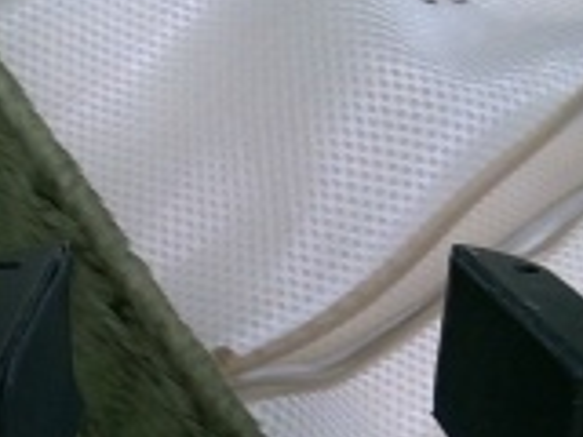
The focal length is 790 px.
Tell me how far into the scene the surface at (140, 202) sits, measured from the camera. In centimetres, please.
25.5 centimetres
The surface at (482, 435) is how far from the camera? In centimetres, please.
9.7 centimetres
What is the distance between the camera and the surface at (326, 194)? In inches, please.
9.9 inches
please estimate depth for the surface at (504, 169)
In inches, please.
10.2 inches
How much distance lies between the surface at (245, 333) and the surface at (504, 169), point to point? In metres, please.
0.097 metres
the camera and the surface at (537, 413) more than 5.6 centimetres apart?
Yep
